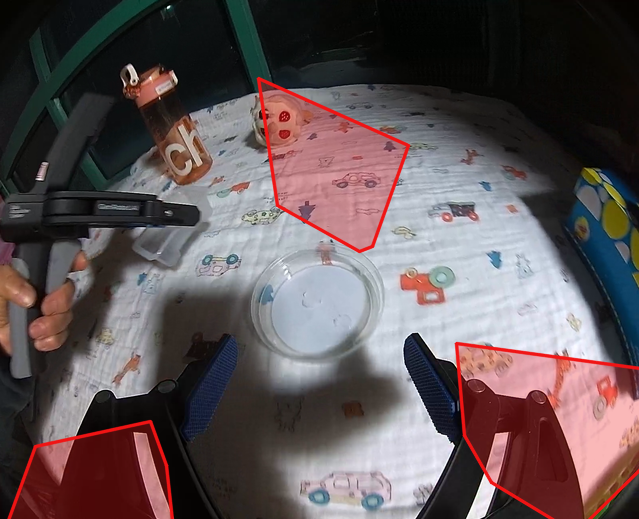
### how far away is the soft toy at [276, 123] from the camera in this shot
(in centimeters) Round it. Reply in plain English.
The depth is 31 centimeters.

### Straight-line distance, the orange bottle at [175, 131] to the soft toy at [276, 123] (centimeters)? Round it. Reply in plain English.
roughly 15 centimeters

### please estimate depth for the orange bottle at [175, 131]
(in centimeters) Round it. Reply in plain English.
Its depth is about 29 centimeters.

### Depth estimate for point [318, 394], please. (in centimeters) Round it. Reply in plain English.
Somewhere near 14 centimeters.

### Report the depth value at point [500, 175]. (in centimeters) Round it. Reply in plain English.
It's about 24 centimeters away.

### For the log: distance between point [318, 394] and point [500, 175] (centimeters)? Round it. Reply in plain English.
I'd say 32 centimeters.

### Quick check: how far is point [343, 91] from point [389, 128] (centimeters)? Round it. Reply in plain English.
The distance is about 21 centimeters.

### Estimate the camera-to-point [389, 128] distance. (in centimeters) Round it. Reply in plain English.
It's roughly 35 centimeters from the lens.

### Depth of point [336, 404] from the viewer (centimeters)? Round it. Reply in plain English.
Maybe 13 centimeters.

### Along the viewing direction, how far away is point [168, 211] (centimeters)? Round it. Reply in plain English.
That's 16 centimeters.

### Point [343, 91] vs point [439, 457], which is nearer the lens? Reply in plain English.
That would be point [439, 457].

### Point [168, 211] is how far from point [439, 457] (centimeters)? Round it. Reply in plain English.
approx 25 centimeters

